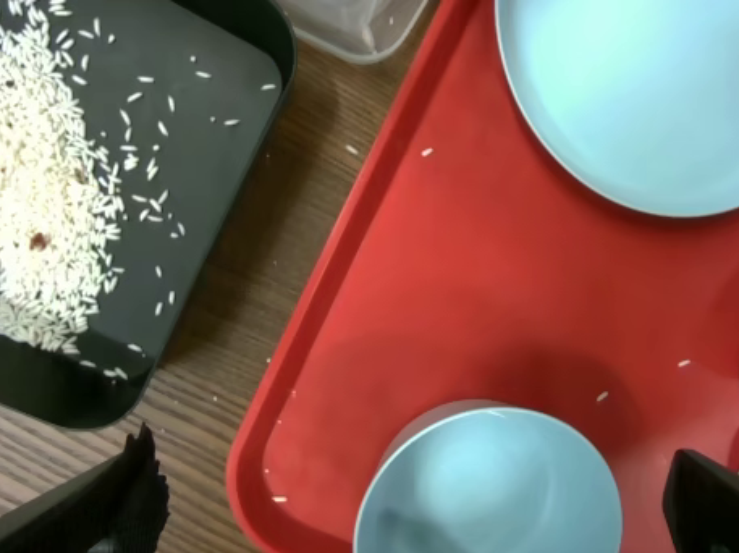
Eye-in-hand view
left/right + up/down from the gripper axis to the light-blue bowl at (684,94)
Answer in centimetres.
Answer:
It's 13.5 cm right and 4.7 cm up.
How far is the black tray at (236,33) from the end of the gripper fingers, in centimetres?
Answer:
roughly 21.4 cm
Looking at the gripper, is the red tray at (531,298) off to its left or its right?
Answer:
Pretty sure it's right.
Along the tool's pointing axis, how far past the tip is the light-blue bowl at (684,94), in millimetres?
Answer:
About 207 mm.
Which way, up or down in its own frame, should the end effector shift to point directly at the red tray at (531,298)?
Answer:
Go down.
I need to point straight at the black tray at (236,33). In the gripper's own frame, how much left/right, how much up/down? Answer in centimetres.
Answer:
Go 7.8 cm left and 7.4 cm up.
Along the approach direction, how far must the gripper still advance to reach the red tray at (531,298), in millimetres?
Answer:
166 mm or so.
